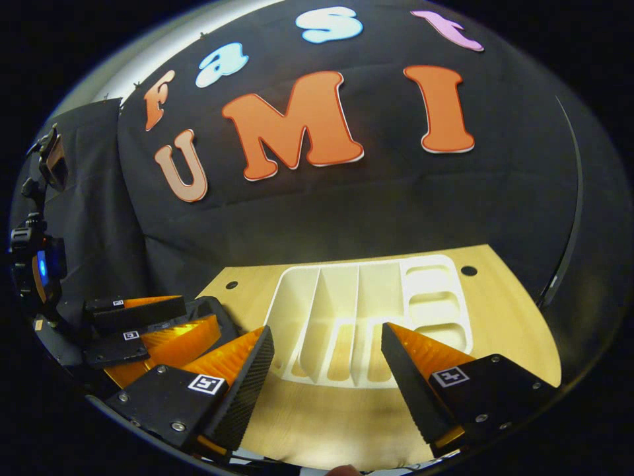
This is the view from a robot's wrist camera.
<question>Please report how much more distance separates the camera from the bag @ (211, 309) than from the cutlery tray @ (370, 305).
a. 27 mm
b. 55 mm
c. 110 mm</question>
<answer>c.</answer>
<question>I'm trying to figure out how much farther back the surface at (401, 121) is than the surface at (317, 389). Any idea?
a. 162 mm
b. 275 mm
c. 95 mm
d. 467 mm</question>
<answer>c.</answer>
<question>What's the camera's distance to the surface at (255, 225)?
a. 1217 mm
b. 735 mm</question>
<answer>b.</answer>
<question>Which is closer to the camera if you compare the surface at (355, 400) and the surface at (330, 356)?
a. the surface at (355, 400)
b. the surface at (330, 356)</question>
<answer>a.</answer>
